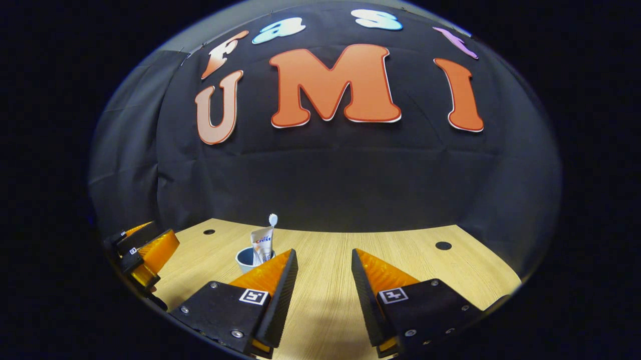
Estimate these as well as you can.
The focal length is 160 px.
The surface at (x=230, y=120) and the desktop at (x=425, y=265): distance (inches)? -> 27.6 in
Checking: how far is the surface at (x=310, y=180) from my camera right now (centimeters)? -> 42.7 cm
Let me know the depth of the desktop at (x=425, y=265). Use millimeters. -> 281 mm
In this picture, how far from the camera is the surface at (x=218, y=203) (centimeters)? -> 54.1 cm
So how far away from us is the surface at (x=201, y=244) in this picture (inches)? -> 16.2 in
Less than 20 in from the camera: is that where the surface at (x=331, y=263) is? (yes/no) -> Yes
